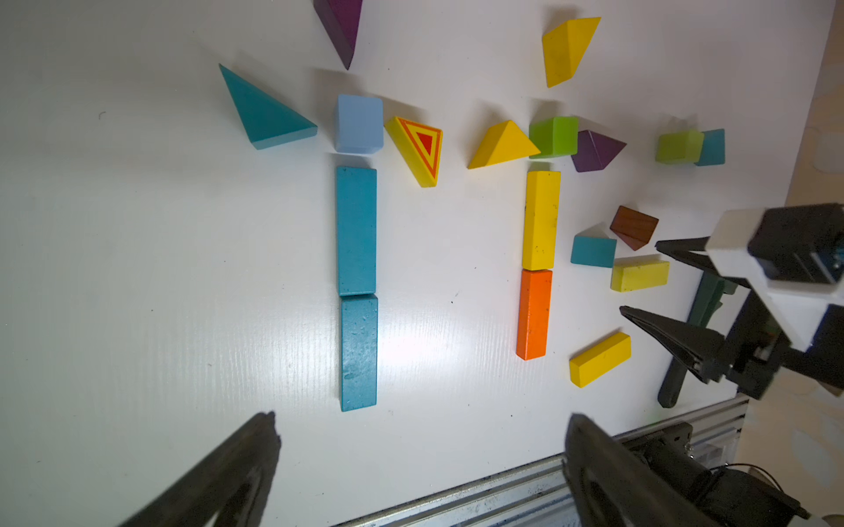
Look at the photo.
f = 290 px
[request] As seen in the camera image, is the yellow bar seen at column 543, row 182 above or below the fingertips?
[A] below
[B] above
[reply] [B]
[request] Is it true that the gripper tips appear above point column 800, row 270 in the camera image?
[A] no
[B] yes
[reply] [A]
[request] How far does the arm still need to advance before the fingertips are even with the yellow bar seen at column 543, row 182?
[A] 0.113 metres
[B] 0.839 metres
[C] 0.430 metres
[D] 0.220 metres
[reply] [D]
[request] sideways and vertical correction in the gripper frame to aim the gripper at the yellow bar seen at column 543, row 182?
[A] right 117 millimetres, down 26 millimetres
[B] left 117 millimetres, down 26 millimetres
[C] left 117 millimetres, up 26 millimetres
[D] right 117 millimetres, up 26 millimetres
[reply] [D]
